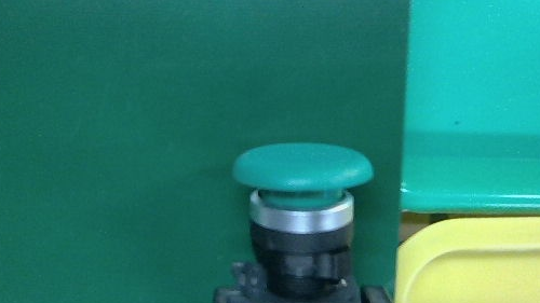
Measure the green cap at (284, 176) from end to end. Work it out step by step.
True size ≈ 4.2 cm
Endpoints: (233, 176), (372, 176)
Apparent size = 372 - 233 = 139 px
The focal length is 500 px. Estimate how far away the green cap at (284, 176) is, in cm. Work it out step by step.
Distance = focal length * true size / apparent size = 500 * 4.2 / 139 = 15.1 cm
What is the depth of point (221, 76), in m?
0.16
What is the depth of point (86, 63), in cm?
15.6
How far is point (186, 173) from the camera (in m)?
0.16
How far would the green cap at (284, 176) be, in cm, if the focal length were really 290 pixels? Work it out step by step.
Distance = focal length * true size / apparent size = 290 * 4.2 / 139 = 8.8 cm
